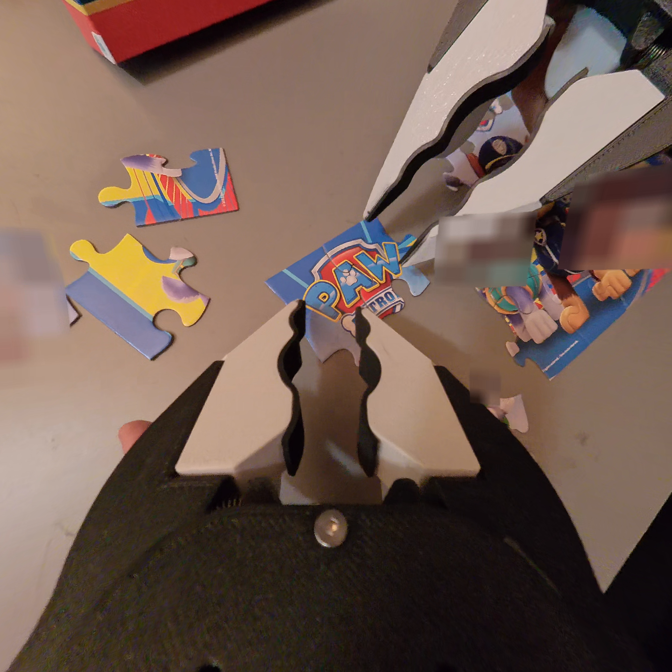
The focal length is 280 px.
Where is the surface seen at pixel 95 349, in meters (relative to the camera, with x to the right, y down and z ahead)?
(-0.122, 0.007, 0.143)

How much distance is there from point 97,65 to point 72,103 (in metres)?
0.031

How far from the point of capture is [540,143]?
0.354 feet

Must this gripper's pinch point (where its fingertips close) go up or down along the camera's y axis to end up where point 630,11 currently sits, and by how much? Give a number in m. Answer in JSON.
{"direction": "up", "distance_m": 0.093}

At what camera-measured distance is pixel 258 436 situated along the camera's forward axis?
2.76 inches

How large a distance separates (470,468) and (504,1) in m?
0.159

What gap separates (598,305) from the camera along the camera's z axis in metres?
0.199

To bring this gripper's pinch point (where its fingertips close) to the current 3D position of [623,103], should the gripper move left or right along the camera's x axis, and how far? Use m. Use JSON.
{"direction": "right", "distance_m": 0.097}

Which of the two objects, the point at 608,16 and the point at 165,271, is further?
the point at 165,271

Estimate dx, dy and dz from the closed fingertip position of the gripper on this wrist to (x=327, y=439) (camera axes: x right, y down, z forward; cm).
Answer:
(-0.4, 7.1, 0.0)

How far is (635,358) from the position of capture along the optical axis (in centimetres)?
19.5

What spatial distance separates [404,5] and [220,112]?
0.184 metres

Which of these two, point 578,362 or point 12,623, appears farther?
point 578,362

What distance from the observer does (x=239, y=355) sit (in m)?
0.098

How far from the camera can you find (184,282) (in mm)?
158

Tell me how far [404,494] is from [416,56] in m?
0.300

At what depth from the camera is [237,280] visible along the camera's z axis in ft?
0.534

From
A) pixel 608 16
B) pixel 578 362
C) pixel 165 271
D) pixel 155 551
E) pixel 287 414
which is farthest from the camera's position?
pixel 578 362

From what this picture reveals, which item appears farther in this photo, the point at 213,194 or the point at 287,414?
the point at 213,194

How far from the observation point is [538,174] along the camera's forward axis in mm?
111

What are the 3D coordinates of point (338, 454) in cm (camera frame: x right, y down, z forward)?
(0.1, 6.4, 15.2)

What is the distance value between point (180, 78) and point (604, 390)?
34.3cm

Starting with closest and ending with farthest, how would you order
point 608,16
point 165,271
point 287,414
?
point 287,414
point 608,16
point 165,271

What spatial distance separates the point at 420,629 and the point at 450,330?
0.157 m

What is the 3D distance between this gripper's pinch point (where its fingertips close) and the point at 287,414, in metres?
0.085

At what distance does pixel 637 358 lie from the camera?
0.195 metres

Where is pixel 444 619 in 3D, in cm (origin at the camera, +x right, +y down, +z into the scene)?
(1.6, 4.1, 4.0)
